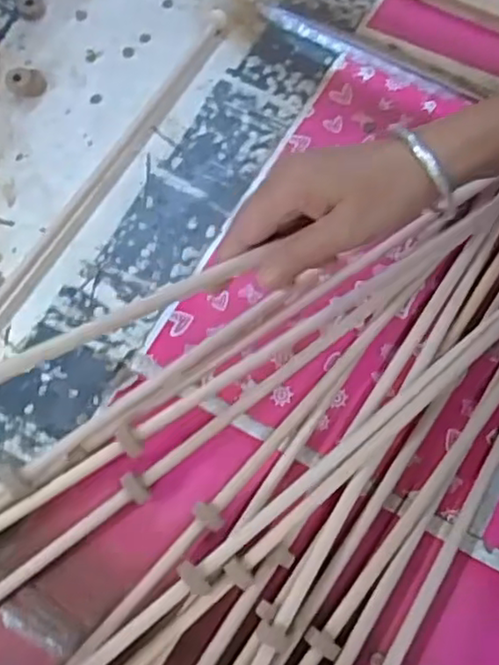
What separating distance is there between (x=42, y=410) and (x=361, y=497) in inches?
10.29

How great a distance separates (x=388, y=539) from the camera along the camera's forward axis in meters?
0.45

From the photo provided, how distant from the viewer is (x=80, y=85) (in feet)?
2.13

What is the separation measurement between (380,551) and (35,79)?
20.88 inches

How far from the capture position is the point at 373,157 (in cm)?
37.0

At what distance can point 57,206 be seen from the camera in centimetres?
60.7

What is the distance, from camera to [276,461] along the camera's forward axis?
1.594 feet

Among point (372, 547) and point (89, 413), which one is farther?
point (89, 413)

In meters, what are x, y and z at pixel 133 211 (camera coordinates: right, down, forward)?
(-0.099, -0.105, 0.598)

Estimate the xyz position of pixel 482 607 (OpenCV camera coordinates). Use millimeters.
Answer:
(164, 193, 434)

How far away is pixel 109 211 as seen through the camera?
23.57 inches

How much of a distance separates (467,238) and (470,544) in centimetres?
23.0

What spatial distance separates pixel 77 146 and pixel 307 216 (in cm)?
32.6

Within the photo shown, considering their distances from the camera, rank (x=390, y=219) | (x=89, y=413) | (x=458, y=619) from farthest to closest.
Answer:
(x=89, y=413) > (x=458, y=619) > (x=390, y=219)

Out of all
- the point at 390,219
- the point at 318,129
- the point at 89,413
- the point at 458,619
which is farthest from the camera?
the point at 318,129

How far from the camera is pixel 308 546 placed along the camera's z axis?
0.46 metres

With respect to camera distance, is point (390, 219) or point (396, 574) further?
point (396, 574)

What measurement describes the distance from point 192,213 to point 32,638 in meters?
0.36

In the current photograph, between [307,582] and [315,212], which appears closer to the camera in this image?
[315,212]

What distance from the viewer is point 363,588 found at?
44.2 centimetres

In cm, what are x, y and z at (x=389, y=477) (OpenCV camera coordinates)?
(10.5, 10.8, 47.0)

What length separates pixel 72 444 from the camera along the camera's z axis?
19.11 inches

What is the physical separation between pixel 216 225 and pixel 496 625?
0.39m
